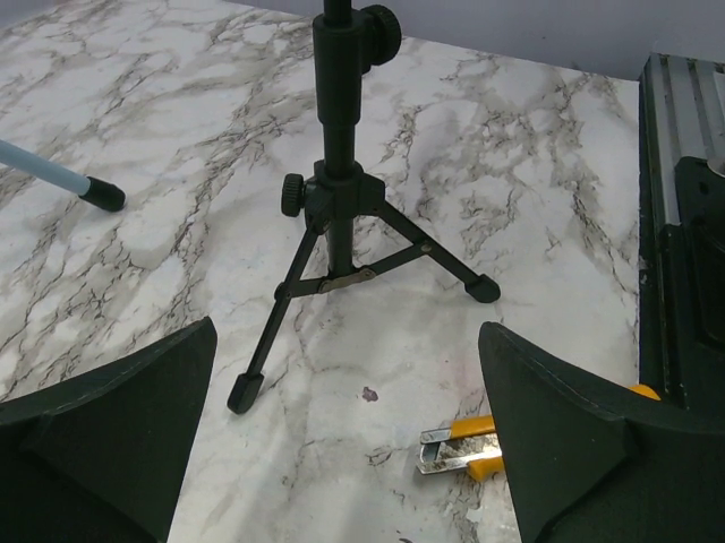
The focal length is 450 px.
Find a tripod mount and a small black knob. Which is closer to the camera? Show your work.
Tripod mount: at (356, 40), depth: about 16.2 cm
Small black knob: at (292, 189), depth: about 21.9 cm
Compare the depths: 16.2 < 21.9
Answer: tripod mount
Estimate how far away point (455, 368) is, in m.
0.253
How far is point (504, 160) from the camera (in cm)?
38.3
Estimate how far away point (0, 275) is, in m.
0.286
